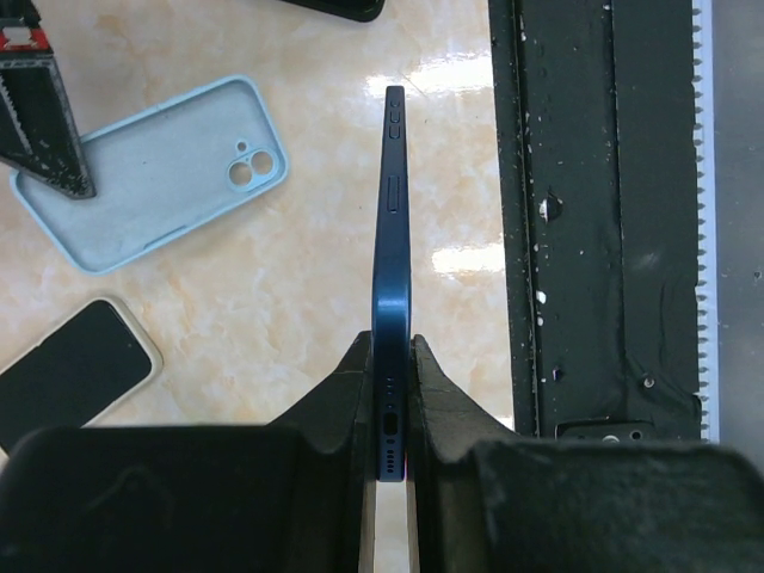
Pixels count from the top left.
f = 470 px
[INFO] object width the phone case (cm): 8.2
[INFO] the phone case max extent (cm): 16.1
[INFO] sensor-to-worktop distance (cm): 35.7
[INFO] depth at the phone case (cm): 31.2
